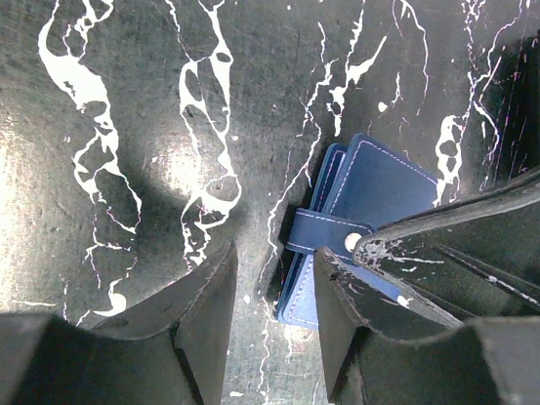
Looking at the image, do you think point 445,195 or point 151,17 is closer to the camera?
point 151,17

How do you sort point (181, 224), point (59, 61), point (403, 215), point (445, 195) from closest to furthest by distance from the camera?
point (59, 61) < point (181, 224) < point (403, 215) < point (445, 195)

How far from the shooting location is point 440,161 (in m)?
0.245

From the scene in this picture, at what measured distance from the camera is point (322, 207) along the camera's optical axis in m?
0.198

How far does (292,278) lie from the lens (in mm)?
202

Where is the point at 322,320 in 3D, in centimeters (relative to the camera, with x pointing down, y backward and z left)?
(3.8, -12.1, -1.7)

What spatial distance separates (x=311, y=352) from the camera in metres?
0.223

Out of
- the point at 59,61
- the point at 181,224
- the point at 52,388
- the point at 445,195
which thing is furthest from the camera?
the point at 445,195

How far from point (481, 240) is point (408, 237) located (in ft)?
0.088

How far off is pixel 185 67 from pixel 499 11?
0.218 m

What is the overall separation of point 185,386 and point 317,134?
15.8cm

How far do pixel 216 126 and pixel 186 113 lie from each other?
1.5 cm

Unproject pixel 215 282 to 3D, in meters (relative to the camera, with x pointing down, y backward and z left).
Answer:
(0.021, -0.101, 0.014)

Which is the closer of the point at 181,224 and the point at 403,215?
the point at 181,224

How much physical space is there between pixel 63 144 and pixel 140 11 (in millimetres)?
65

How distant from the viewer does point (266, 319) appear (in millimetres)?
207

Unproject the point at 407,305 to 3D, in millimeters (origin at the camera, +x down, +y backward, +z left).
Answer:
(69, -250, -92)

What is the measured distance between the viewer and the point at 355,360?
0.070 m

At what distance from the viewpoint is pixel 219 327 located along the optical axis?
106 mm

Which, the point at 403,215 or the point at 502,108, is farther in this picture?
the point at 502,108

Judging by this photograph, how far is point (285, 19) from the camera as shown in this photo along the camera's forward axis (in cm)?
18.9

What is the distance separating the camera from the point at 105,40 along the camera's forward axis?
6.22 inches

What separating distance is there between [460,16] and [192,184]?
0.199 m
